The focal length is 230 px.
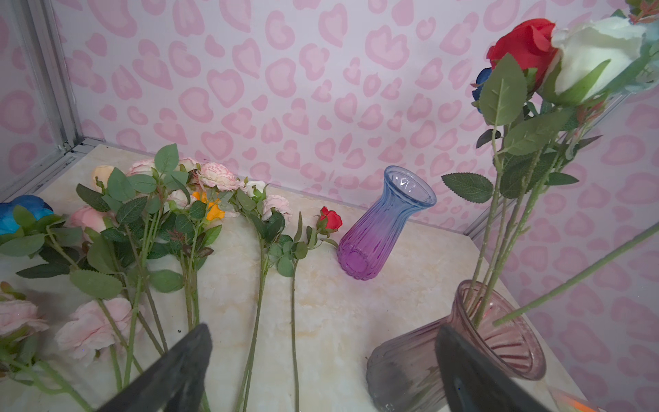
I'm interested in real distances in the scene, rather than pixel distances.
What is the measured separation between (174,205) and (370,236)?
35.6cm

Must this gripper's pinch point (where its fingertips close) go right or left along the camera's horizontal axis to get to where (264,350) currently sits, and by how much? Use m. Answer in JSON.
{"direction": "left", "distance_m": 0.082}

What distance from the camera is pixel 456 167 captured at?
0.694 metres

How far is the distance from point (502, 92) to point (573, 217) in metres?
0.674

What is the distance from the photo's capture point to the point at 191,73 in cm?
47.0

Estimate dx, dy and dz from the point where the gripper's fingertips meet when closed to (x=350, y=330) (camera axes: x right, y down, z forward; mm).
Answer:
(53, 157, 318)

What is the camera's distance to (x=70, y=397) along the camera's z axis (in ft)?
0.789

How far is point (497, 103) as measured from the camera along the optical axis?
0.225m

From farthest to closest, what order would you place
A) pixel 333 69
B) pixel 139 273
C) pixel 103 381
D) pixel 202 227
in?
pixel 333 69, pixel 202 227, pixel 139 273, pixel 103 381

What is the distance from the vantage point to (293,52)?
0.470 m

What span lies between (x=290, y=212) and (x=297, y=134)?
19.0 cm

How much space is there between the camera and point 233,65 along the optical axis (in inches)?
18.53

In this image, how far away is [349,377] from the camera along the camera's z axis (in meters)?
0.356

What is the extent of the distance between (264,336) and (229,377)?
0.066 meters

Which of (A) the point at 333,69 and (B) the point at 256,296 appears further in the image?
(A) the point at 333,69

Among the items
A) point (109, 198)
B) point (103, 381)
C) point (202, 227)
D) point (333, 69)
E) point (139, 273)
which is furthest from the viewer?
point (333, 69)

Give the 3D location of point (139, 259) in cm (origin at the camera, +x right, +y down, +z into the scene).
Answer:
(-26.0, 7.2, 33.1)

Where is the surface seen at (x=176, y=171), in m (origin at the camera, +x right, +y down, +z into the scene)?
(-0.264, -0.060, 0.423)

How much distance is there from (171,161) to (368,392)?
19.10 inches

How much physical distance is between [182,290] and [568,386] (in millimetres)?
814

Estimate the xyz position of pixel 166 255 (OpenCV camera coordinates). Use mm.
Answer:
(-253, 77, 379)

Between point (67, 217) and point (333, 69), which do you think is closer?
point (67, 217)

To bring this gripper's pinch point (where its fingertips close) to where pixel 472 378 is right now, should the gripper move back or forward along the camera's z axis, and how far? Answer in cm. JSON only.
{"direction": "back", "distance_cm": 2.3}

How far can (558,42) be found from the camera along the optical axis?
0.629 ft

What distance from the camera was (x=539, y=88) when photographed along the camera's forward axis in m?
0.218

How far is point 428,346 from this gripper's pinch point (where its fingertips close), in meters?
0.259

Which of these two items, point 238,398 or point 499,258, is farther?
point 238,398
